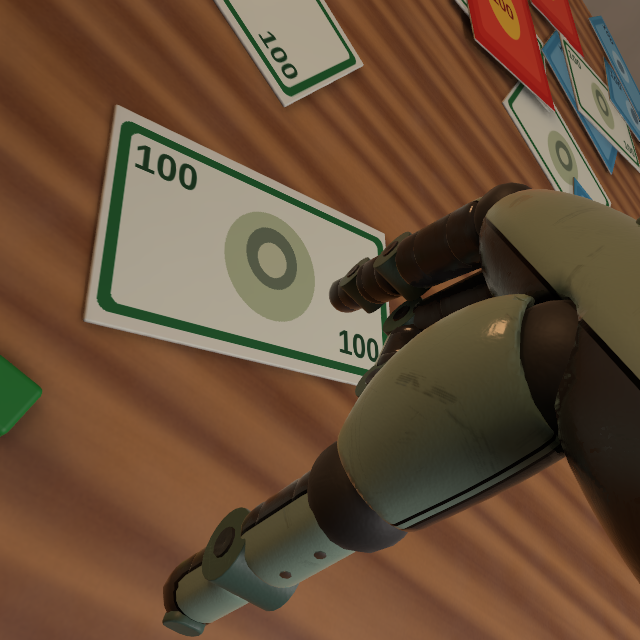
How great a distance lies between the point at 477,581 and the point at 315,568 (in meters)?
0.367

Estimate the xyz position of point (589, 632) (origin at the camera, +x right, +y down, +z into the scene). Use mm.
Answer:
(230, 266, 497)

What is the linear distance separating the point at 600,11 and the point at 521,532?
5.533 feet

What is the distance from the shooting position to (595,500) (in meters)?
0.065

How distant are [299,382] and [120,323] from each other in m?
0.117

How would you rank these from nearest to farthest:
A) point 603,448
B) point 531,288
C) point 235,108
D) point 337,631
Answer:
point 603,448 < point 531,288 < point 337,631 < point 235,108

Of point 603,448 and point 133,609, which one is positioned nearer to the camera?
point 603,448

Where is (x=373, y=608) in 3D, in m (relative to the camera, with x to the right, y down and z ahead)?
(0.032, 0.171, 0.347)

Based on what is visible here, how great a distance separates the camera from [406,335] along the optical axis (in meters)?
0.146

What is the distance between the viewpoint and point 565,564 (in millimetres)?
502

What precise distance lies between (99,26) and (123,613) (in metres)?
0.310

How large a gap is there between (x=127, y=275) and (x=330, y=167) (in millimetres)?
201

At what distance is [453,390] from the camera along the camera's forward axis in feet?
0.254

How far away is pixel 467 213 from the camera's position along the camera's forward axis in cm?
12.3

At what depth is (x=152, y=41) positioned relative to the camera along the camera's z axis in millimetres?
358

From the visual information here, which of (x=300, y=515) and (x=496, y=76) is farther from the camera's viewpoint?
(x=496, y=76)

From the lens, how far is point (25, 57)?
0.298m

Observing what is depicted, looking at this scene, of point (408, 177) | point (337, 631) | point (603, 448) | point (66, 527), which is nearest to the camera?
point (603, 448)

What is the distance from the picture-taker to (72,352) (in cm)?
27.1

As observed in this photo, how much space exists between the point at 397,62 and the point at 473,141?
122mm

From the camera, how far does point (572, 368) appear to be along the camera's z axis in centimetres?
7.0

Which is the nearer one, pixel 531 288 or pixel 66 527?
pixel 531 288

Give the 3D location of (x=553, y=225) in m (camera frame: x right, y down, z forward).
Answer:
(0.036, -0.015, 0.090)
